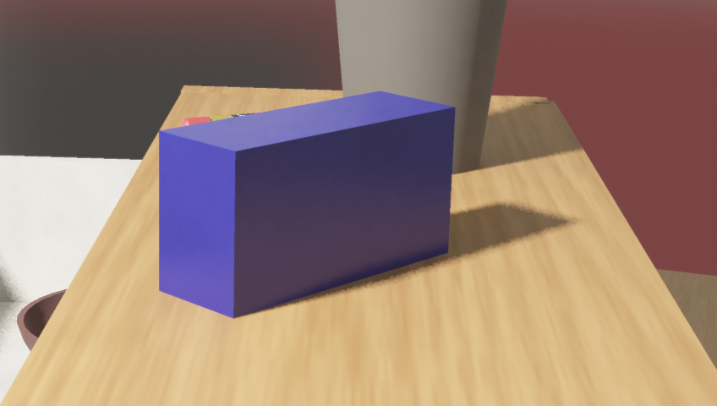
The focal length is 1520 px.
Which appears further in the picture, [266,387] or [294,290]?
[294,290]

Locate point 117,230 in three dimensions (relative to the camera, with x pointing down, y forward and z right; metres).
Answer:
(0.010, 0.548, -0.086)

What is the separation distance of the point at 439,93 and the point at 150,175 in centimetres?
12.3

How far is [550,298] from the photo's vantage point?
1.610 ft

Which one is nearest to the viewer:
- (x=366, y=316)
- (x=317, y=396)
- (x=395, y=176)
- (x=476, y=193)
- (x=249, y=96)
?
(x=317, y=396)

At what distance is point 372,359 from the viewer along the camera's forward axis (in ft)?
1.421

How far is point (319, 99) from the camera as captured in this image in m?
0.785

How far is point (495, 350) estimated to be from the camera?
1.455 ft

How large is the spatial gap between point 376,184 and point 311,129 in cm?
3.3

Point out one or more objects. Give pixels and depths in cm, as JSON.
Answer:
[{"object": "block", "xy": [302, 199], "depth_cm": 47.4}]

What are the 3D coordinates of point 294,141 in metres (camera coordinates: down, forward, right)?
(-0.019, 0.466, -0.020)

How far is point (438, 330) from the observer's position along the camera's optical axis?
0.458m

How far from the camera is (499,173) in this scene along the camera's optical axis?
2.120 ft

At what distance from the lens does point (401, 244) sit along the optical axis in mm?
514

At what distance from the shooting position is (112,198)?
2.590 ft

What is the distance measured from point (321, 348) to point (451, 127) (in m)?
0.113

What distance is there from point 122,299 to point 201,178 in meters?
0.048

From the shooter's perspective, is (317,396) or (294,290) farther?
(294,290)
